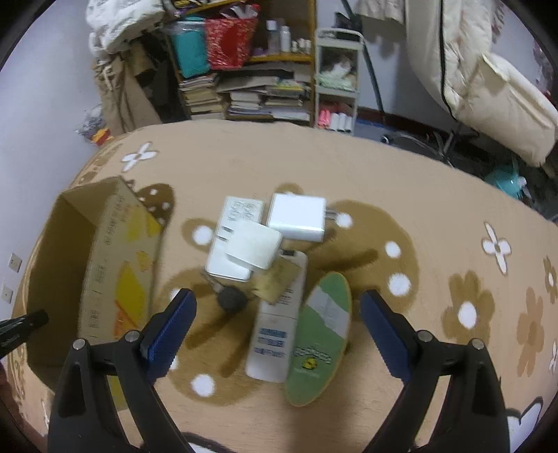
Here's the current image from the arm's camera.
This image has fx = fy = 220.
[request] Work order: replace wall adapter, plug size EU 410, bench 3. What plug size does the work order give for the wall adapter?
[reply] EU 410
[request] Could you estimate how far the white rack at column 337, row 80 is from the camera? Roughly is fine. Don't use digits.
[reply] seventy-three centimetres
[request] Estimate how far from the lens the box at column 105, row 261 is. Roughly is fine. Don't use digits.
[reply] fifteen centimetres
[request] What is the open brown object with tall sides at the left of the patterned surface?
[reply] A cardboard box
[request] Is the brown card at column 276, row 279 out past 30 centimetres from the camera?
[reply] no
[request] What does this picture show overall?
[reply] A robot gripper's view of a flower-patterned surface with a cardboard box, several white items and a green oval item on it, and cluttered shelves behind.
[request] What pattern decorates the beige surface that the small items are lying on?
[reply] It has large brown flowers with white centres, along with some small white flowers.
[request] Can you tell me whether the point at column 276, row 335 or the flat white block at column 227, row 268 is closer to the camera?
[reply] the point at column 276, row 335
